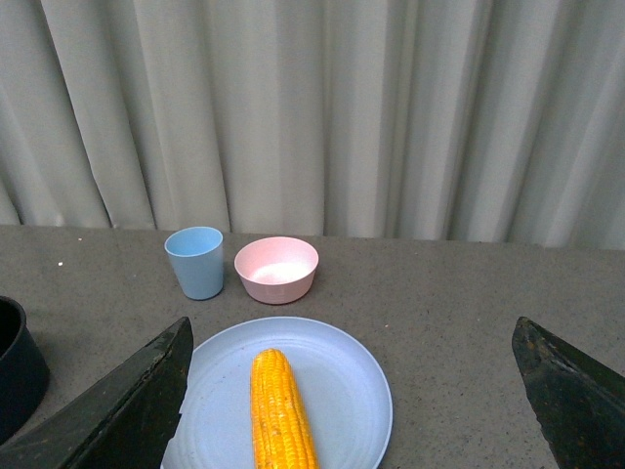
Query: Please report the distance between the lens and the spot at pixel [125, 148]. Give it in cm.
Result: 63.7 cm
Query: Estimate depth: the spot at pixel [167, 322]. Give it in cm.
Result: 51.4 cm
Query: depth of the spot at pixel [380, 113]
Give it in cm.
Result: 59.4 cm
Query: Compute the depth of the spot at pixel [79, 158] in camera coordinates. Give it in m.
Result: 0.660 m
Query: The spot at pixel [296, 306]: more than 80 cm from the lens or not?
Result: no
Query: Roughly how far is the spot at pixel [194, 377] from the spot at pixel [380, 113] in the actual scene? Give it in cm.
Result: 44.8 cm
